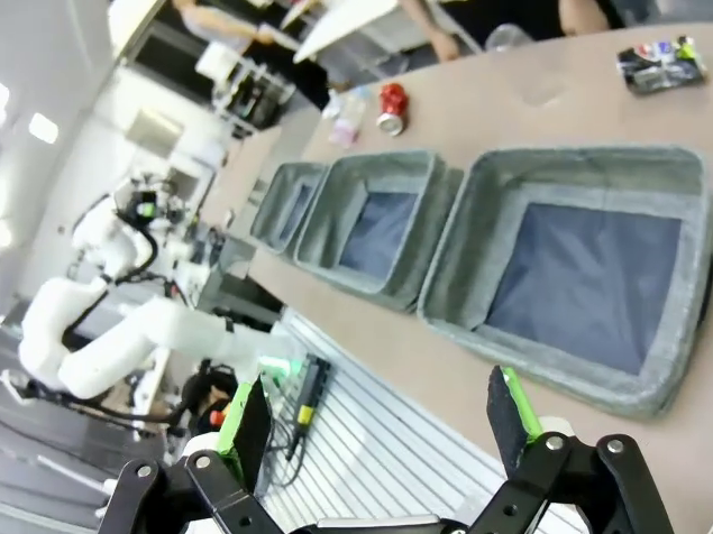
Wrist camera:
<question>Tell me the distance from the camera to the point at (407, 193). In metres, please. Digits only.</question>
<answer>0.69</answer>
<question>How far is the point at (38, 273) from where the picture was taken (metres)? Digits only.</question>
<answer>4.44</answer>
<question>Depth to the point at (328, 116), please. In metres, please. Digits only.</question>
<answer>1.11</answer>
